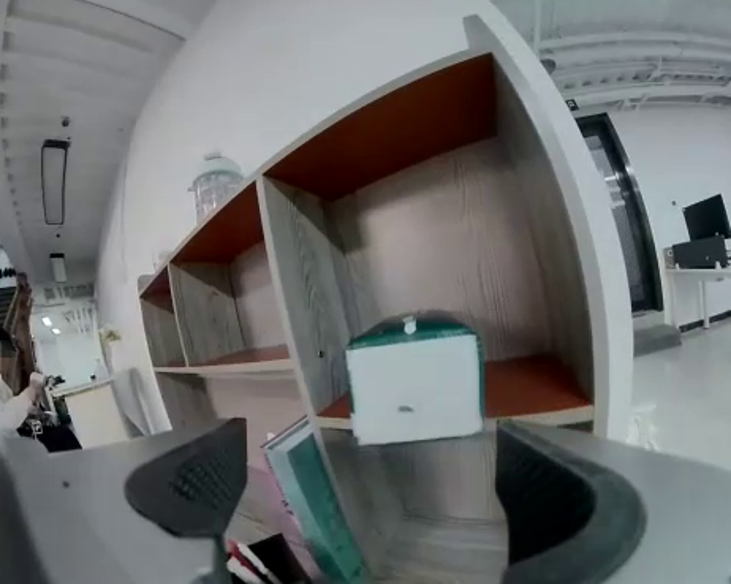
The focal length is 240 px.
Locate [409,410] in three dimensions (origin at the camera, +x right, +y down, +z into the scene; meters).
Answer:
(0.027, 0.073, 0.137)

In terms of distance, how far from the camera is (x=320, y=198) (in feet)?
1.068

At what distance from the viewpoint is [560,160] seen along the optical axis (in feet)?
0.379

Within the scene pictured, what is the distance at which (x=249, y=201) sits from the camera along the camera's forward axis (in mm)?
286

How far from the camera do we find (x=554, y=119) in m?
0.201

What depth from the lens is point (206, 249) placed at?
387 mm

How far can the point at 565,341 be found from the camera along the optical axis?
18.0cm

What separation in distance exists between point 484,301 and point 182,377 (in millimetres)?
785

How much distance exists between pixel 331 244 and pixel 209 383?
1.950 feet

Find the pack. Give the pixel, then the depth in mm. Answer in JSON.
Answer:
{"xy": [413, 380], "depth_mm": 135}

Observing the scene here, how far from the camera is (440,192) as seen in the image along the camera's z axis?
0.908 feet

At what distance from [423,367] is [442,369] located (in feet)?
0.037

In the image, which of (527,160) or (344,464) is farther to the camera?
(344,464)

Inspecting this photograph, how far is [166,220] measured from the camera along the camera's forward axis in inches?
27.21

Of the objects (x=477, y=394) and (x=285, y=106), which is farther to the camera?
(x=285, y=106)

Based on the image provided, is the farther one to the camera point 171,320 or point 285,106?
point 171,320

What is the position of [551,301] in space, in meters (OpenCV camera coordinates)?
(0.189, 0.007, 0.208)

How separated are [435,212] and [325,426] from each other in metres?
0.273
